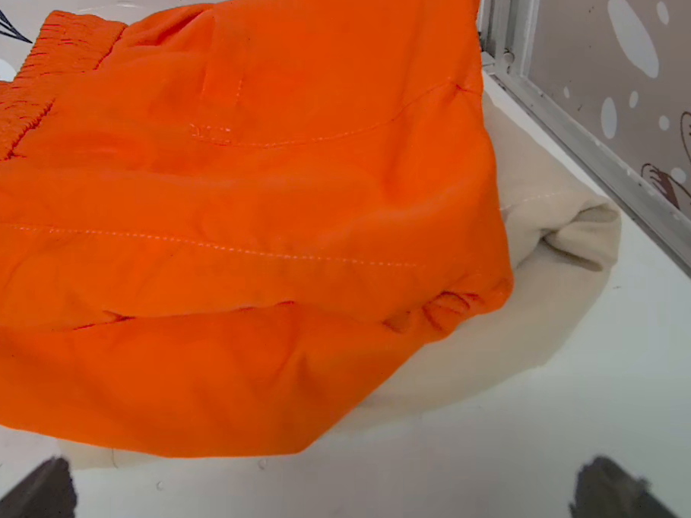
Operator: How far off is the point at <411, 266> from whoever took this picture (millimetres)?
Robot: It's 178 millimetres away.
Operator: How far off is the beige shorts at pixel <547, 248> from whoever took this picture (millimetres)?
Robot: It's 229 millimetres away.
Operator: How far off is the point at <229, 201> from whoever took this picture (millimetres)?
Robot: It's 185 millimetres away.
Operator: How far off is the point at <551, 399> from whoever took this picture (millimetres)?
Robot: It's 223 millimetres away.
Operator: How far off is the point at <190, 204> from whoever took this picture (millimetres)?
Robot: It's 186 millimetres away.
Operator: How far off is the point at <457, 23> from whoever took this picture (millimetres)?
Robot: It's 219 millimetres away.
